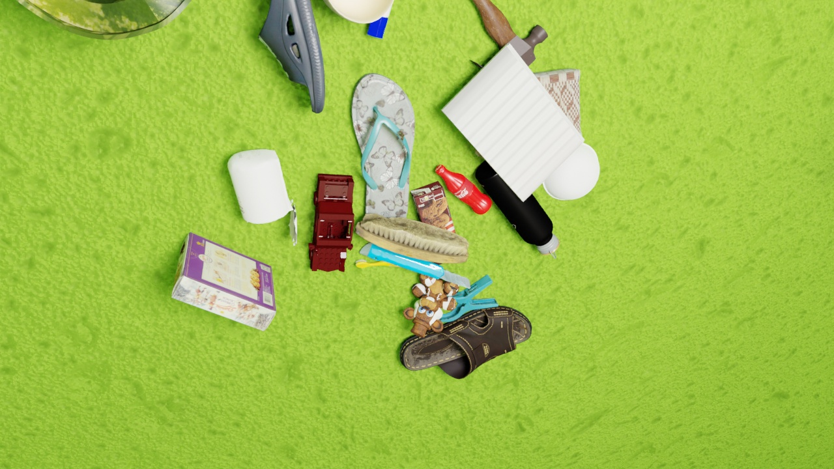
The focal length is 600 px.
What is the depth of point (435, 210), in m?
1.019
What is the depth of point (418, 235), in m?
0.968
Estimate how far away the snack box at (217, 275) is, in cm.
92.2
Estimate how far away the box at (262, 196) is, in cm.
91.7
